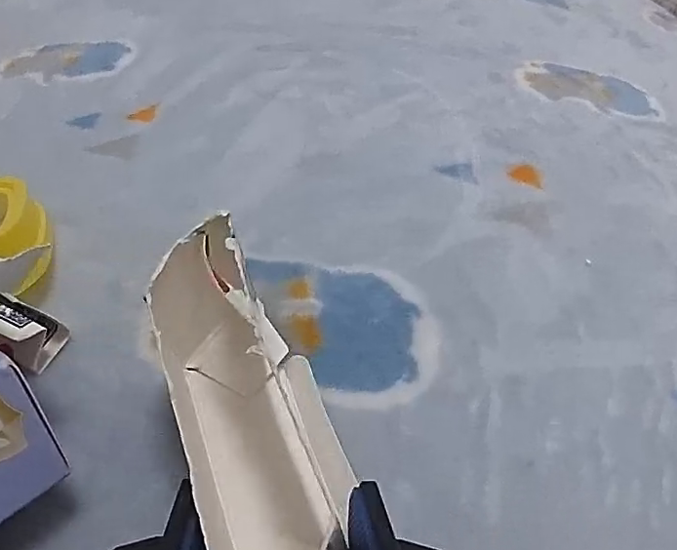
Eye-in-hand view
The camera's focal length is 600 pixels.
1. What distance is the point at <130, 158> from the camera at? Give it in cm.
23.8 centimetres.
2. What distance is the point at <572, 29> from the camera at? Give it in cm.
37.2 centimetres.
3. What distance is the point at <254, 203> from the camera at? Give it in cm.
21.9 centimetres.
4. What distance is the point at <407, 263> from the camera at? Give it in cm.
20.1 centimetres.
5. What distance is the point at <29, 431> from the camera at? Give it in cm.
11.5 centimetres.
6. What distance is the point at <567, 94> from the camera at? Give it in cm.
29.9 centimetres.
